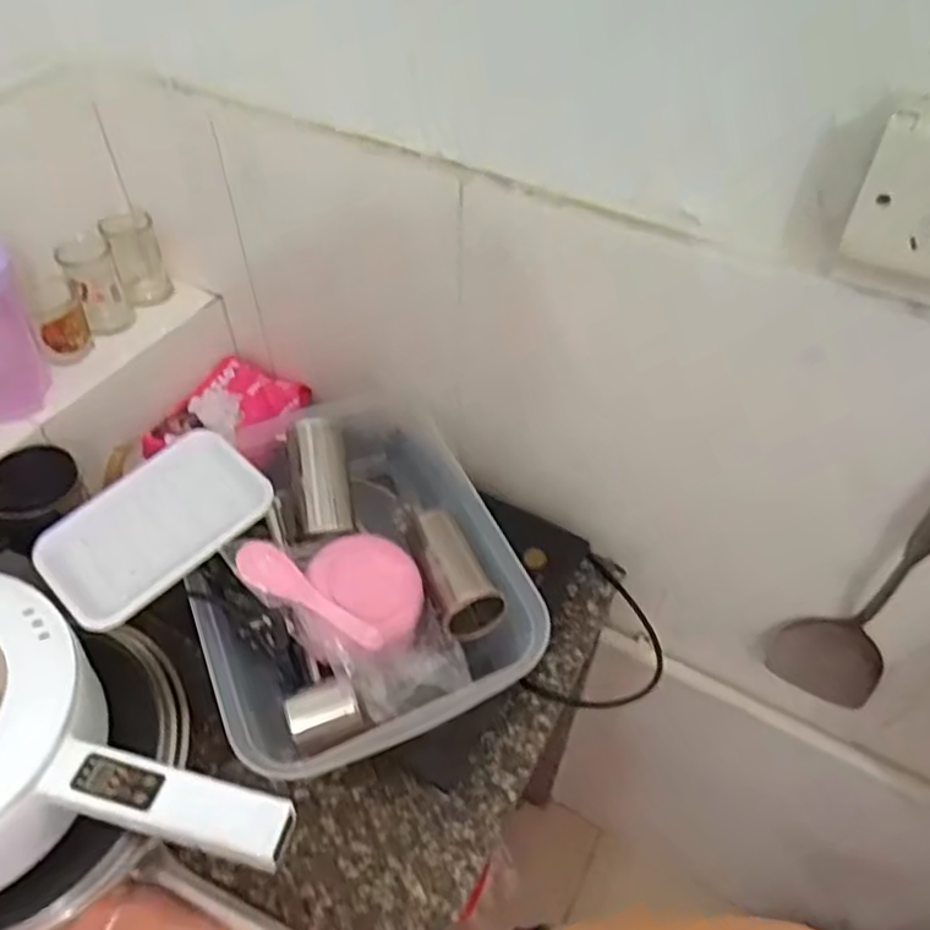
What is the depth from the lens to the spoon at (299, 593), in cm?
61.7
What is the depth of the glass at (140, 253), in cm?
81.6
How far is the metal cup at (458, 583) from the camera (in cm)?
68.0
